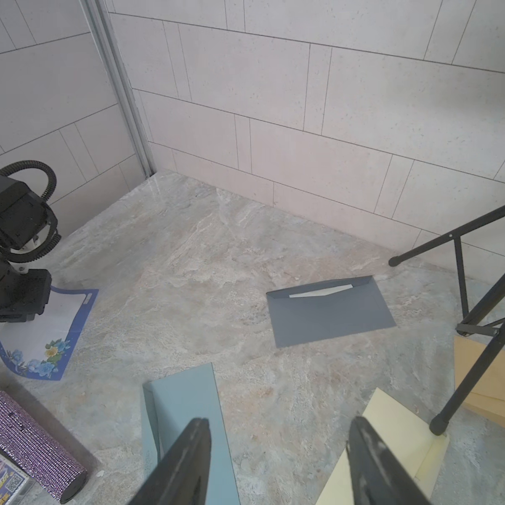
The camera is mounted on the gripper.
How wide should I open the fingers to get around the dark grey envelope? Around 11 cm.
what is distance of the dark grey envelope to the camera Around 53 cm.
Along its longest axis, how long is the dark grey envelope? Around 22 cm.
